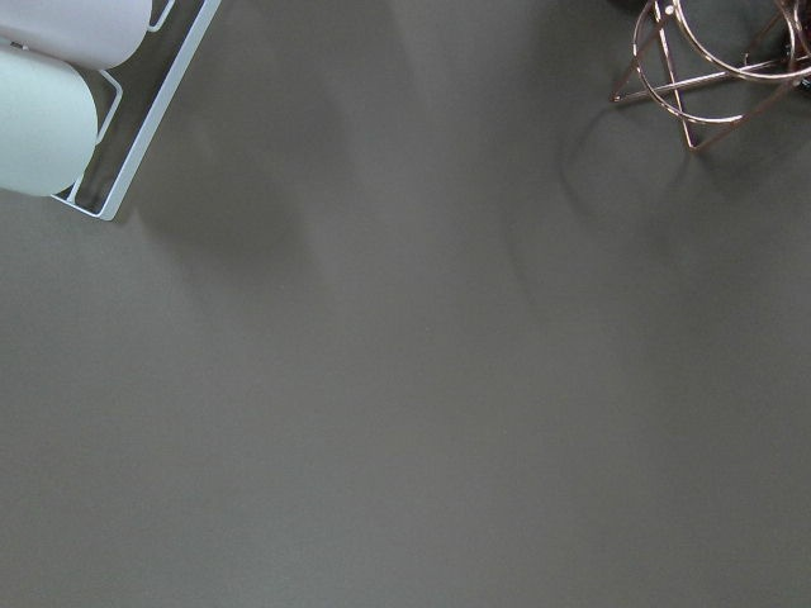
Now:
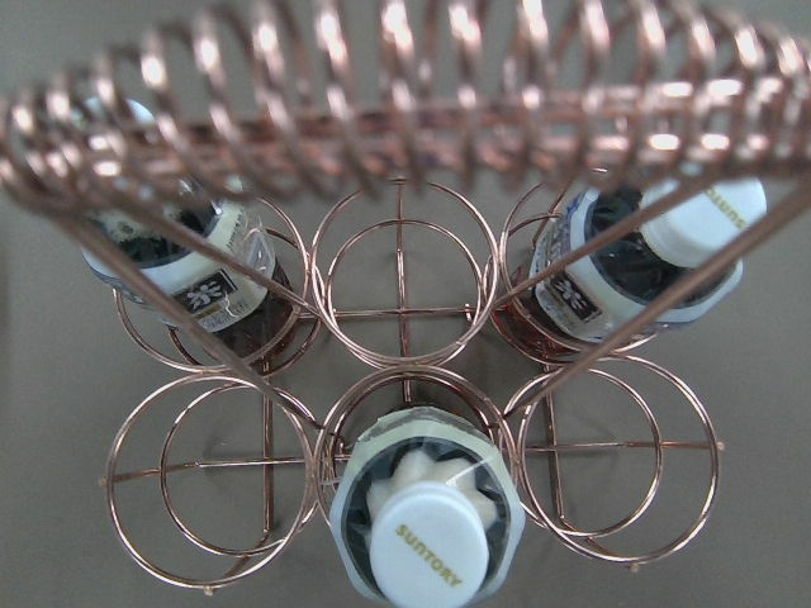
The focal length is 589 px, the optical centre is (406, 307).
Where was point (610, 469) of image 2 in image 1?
out of view
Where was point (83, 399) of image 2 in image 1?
[483, 68]
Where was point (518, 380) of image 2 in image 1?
out of view
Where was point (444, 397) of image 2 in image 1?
out of view
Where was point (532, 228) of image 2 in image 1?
out of view
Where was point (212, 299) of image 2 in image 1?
out of view
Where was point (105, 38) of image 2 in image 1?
out of view
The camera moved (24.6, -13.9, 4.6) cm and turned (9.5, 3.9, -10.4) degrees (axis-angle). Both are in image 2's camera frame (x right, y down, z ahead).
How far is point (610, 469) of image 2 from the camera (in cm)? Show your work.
Match in image 1: out of view, so can't triangulate
Depth by eye ≈ 36.1 cm
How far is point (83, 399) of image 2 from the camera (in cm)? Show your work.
Match in image 1: (483, 68)
Lens distortion: small
Corrected for the turn = (483, 68) rotated by (-9.5, -3.9, 10.4) degrees = (471, 189)
Disparity in x = 471 − 83 = 388 px
Pixels from centre = 471 − 406 = 65 px
Depth = (focal length × move right − pixels from centre × move ahead) ÷ disparity = (589 × 24.6 − 65 × 4.6) ÷ 388 = (14489.4 − 299) ÷ 388 = 14190.4 ÷ 388 = 36.6 cm
